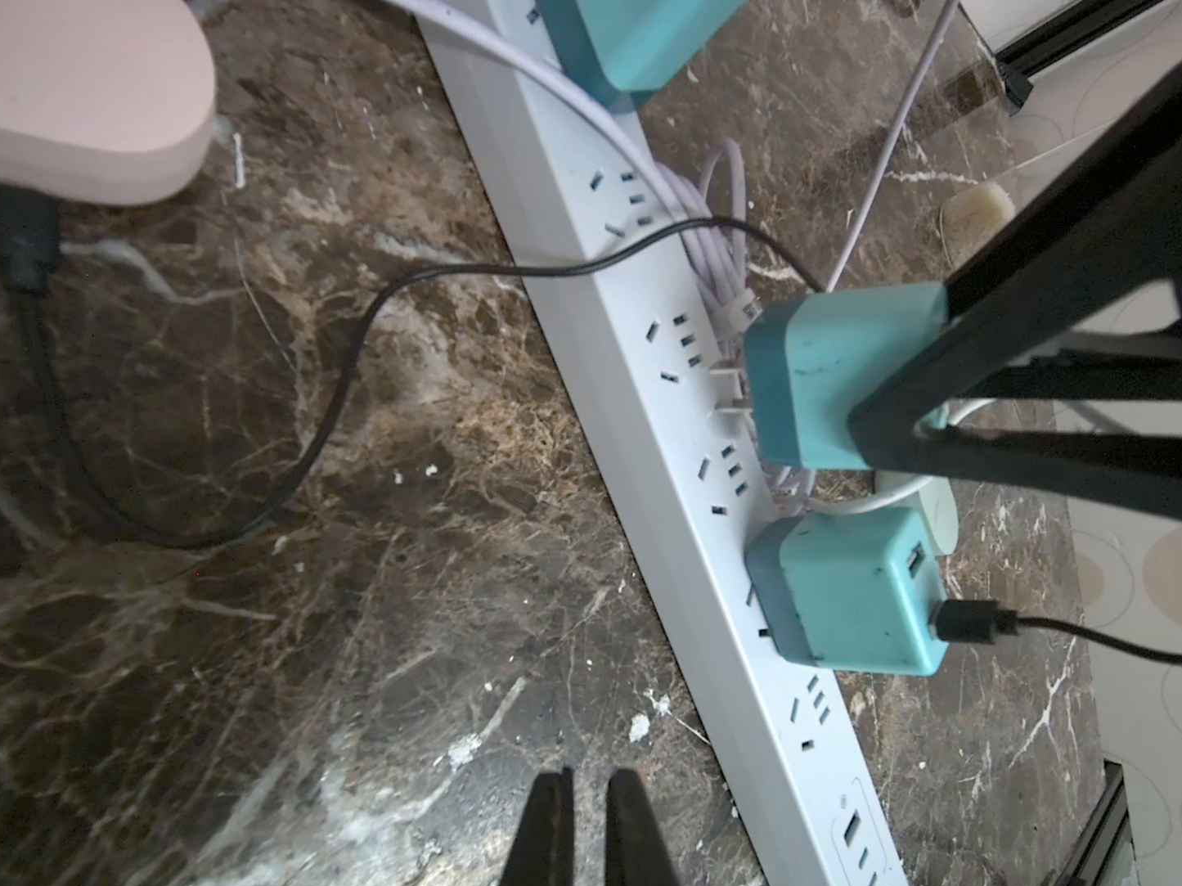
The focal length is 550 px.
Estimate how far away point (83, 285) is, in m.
0.109
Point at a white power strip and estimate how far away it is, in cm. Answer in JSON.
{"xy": [632, 345], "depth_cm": 15.9}
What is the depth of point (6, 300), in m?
0.102
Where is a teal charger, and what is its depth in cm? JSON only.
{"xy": [846, 574], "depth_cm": 15.4}
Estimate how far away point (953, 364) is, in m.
0.112
